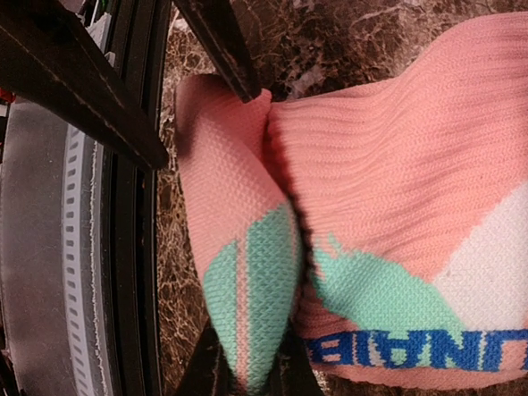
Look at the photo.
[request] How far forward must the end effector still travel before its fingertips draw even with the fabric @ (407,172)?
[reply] 0.7 cm.
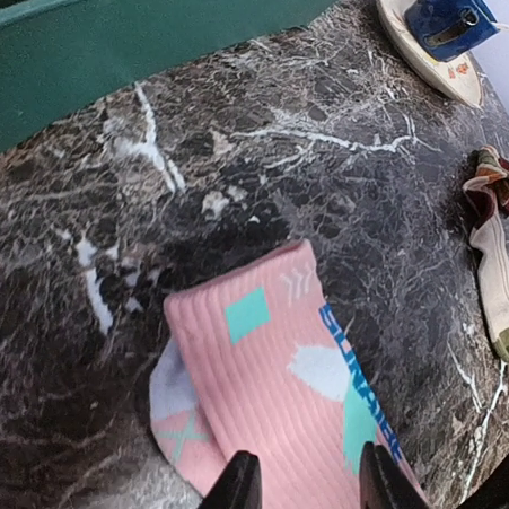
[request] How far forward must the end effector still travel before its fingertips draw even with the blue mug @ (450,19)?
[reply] 35.7 cm.
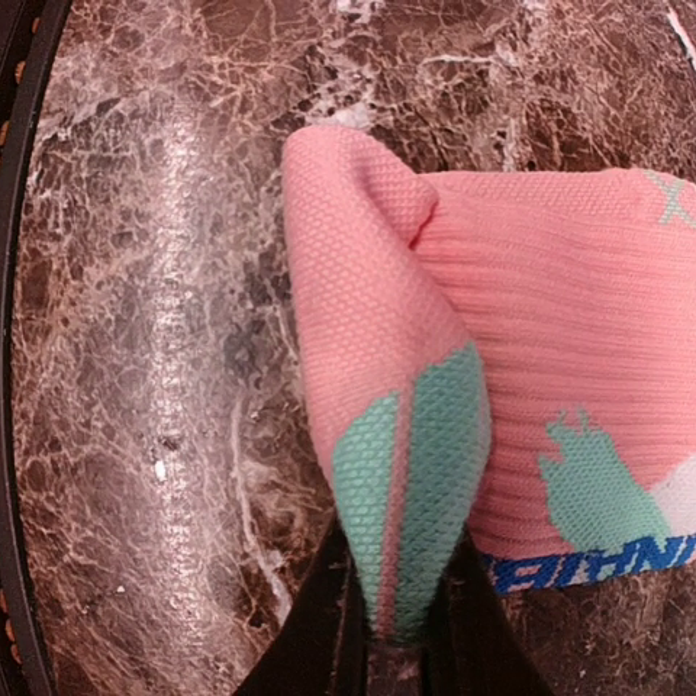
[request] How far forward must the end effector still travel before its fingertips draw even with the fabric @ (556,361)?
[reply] 2.5 cm.
